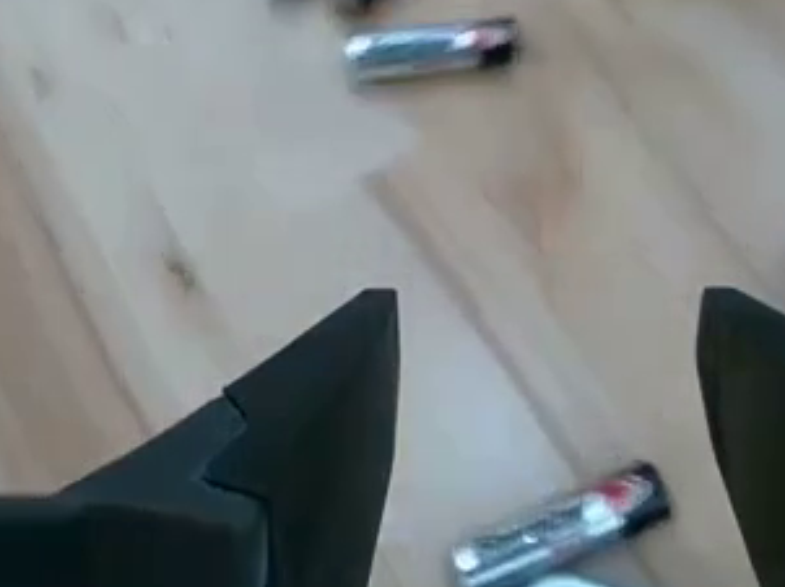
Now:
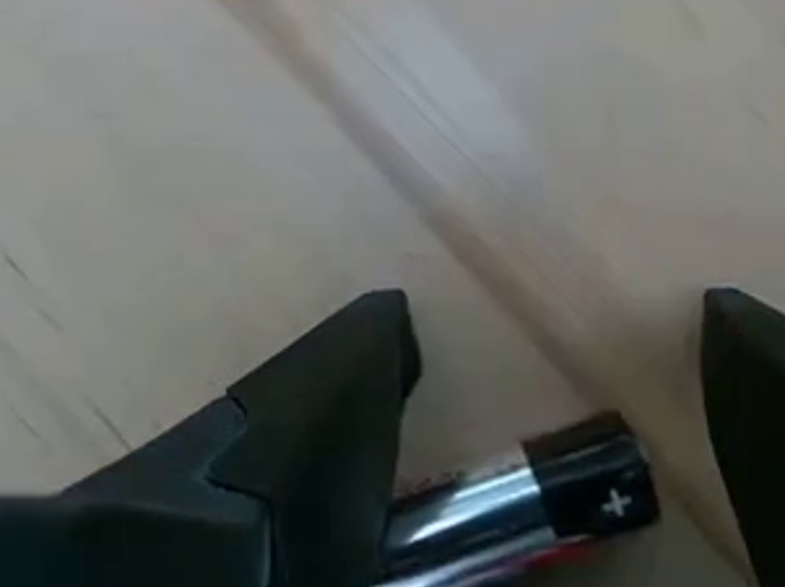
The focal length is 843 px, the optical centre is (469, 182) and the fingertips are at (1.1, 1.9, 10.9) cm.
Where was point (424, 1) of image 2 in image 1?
[556, 312]
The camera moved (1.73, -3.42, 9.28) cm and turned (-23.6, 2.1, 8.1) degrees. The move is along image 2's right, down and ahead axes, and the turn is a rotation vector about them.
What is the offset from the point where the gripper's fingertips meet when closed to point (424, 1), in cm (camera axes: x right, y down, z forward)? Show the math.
Match in image 1: (556, 312)
Lens distortion: small
Corrected for the turn = (556, 312) rotated by (23.6, -2.1, -8.1) degrees = (519, -52)
Disparity in x = 519 - 424 = 95 px
Pixels from centre = 519 - 469 = 50 px
Depth = (focal length * move right - pixels from centre * move ahead) / disparity = (843 * 1.73 - 50 * 9.28) / 95 = (1458.39 - 464) / 95 = 994.39 / 95 = 10.5 cm
Right of the camera = (x - centre x) * depth / focal length = (424 - 469) * 10.5 / 843 = -0.6 cm
Down from the camera = (y - centre y) * depth / focal length = (1 - 182) * 10.5 / 843 = -2.3 cm
From the fingertips = (right, down, depth) - fingertips = (-0.6, -2.3, 10.5) - (1.1, 1.9, 10.9) = (-1.7, -4.2, -0.4) cm
Would the fingertips close on that exact spot? no
